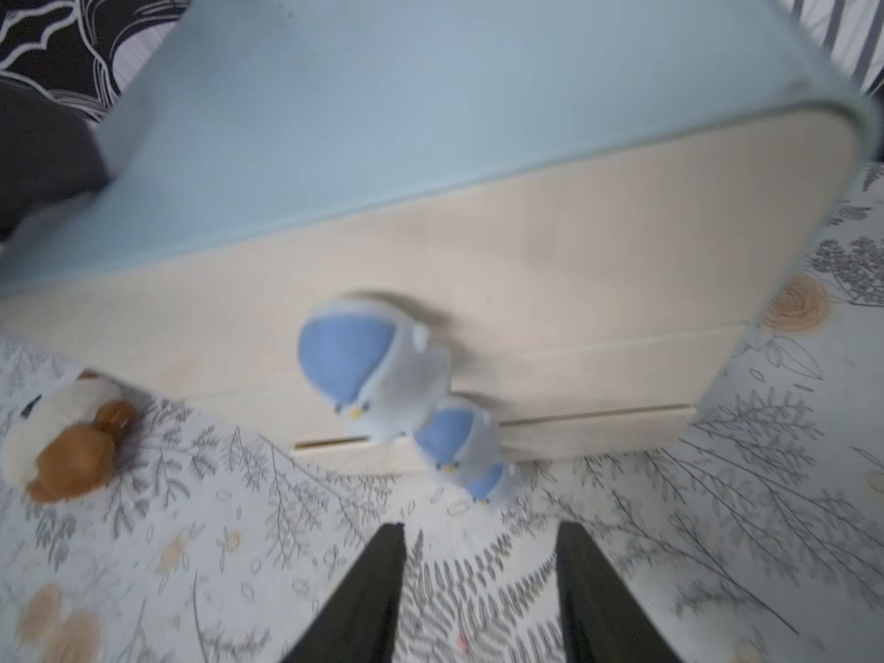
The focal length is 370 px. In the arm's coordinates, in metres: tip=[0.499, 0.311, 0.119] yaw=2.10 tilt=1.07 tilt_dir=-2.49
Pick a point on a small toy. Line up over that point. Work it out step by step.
Small toy: at (68, 442)
Going straight down, the gripper lands at: (526, 569)
Gap right in the picture ≈ -0.294 m
Gap up in the picture ≈ 0.066 m
Picture right, in the arm's axes = (cos(yaw), sin(yaw)) = (cos(2.10), sin(2.10)) = (-0.505, 0.863)
Picture up, in the arm's axes = (-sin(yaw), cos(yaw)) = (-0.863, -0.505)
Move = gap right × picture right + gap up × picture up = -0.294 × (-0.505, 0.863) + 0.066 × (-0.863, -0.505) = (0.092, -0.287) m
New position = tip + move = (0.499, 0.311) + (0.092, -0.287) = (0.591, 0.024) m
Distance to move = √(0.092² + (-0.287)²) = 0.301 m
Already lined up (within 0.02 m)? 0.301 ≥ 0.02, so no
